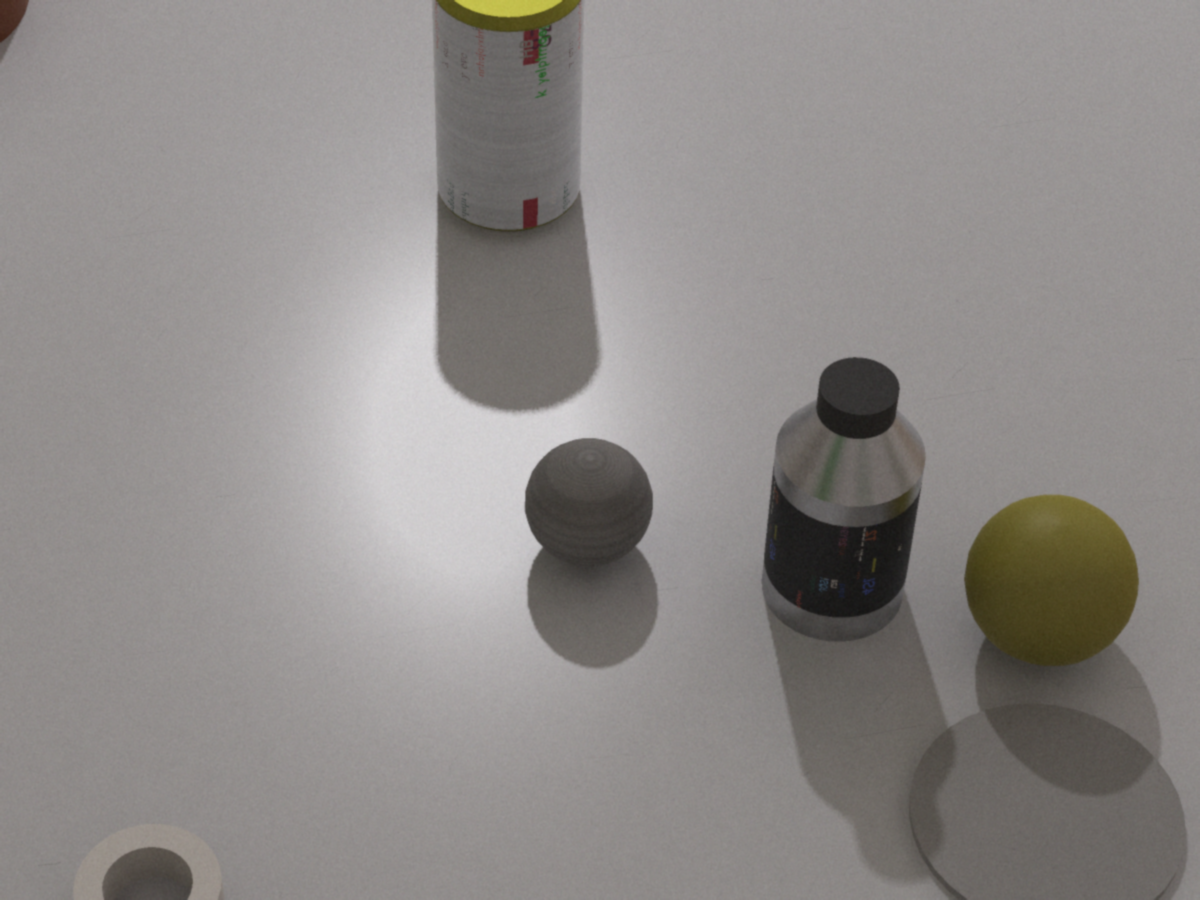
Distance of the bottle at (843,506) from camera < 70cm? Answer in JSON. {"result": false}
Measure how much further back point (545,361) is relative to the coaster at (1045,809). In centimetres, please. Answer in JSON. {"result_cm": 16.1}
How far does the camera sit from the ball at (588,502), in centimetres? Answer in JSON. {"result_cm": 103.7}
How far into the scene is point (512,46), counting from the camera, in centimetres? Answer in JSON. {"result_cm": 112.7}
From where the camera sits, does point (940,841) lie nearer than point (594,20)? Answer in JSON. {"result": true}
